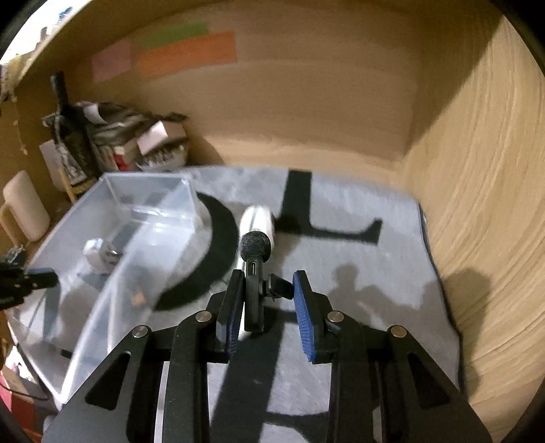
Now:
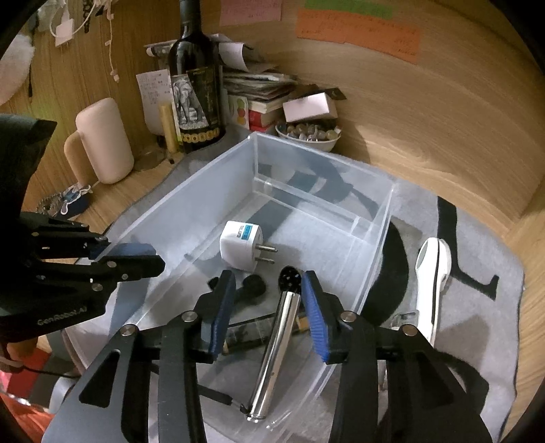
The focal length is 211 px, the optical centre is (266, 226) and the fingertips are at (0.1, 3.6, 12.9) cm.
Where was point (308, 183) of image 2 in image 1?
[157, 199]
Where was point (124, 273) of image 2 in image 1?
[34, 283]
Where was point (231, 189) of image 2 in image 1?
[101, 221]
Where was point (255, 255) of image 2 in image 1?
[109, 260]
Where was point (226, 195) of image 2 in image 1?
[99, 225]
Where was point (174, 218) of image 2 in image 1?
[67, 250]
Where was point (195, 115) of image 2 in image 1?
[76, 171]
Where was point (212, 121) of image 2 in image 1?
[88, 173]
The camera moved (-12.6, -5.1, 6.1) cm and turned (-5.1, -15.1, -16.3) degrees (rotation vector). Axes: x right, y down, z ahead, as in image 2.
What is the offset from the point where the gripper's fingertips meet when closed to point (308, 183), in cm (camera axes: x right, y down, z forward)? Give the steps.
Same point in image 1: (157, 199)
Lens distortion: too large to triangulate
Estimated depth ≈ 22.7 cm
Right of the camera ≈ 4.7 cm
Down from the camera ≈ -4.8 cm
From the fingertips = (right, down, depth) - fingertips = (4.7, -4.8, 22.7) - (0.1, 3.6, 12.9) = (4.6, -8.4, 9.8) cm
Would closing now pinch that exact spot? no
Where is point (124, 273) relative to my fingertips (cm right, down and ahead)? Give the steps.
Same point in image 1: (34, 283)
Lens distortion: too large to triangulate
Estimated depth ≈ 11.8 cm
Right of the camera ≈ -9.8 cm
Down from the camera ≈ 3.2 cm
From the fingertips = (right, down, depth) - fingertips = (-9.8, 3.2, 11.8) - (0.1, 3.6, 12.9) = (-9.9, -0.4, -1.1) cm
Would closing now pinch that exact spot? no
